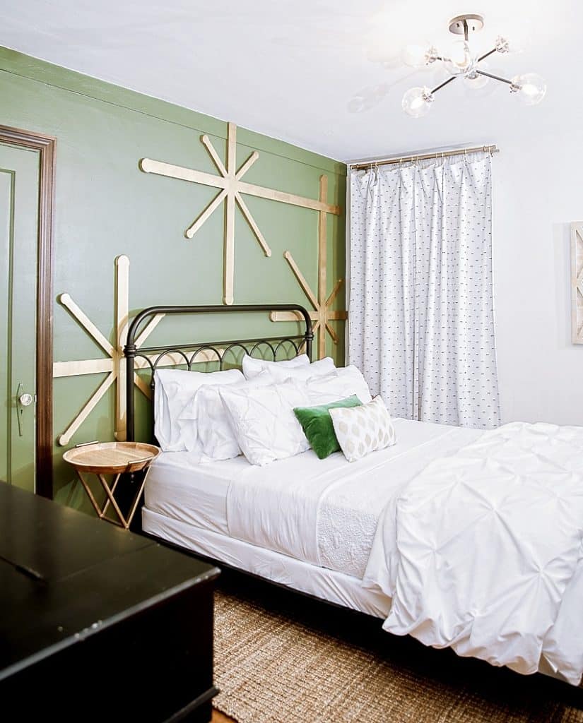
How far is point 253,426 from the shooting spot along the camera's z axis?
3146 mm

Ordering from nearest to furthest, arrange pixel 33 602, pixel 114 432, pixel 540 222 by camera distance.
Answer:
1. pixel 33 602
2. pixel 114 432
3. pixel 540 222

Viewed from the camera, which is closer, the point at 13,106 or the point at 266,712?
the point at 266,712

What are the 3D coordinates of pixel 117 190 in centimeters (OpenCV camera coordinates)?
(-95, -93, 334)

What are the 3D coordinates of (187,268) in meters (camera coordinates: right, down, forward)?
(-0.64, -0.57, 3.75)

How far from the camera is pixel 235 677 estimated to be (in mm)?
2355

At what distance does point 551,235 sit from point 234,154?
89.2 inches

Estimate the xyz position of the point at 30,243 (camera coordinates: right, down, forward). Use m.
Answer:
(-1.26, -0.57, 2.95)

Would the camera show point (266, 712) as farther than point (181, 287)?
No

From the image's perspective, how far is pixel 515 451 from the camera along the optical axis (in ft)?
9.75

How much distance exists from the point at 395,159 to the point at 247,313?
1.75m

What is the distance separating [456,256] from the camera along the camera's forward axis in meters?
4.49

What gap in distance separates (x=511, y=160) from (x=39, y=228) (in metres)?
3.23

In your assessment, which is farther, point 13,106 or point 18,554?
point 13,106

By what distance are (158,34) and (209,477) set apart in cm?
205

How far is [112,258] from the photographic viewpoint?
10.9 ft

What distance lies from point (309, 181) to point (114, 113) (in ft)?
5.93

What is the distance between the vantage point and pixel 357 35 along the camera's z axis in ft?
8.83

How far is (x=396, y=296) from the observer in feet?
15.8

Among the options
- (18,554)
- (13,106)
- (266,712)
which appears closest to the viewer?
(18,554)

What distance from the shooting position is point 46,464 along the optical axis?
122 inches

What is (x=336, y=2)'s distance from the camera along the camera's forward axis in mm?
2395

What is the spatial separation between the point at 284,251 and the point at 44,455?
2261 millimetres
